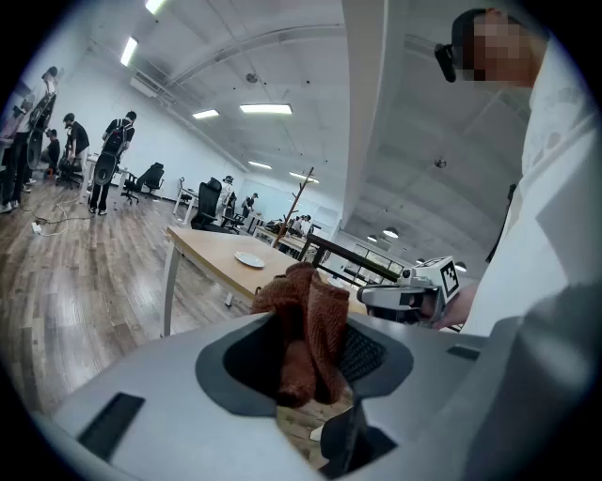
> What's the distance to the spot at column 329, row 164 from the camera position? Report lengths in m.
4.423
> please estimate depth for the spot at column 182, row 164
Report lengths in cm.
353.6
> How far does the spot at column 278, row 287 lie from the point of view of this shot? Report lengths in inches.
3.9
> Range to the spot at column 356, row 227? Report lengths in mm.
5616
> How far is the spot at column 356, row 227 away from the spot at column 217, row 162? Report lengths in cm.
611.7
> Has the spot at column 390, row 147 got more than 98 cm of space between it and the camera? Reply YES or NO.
YES.
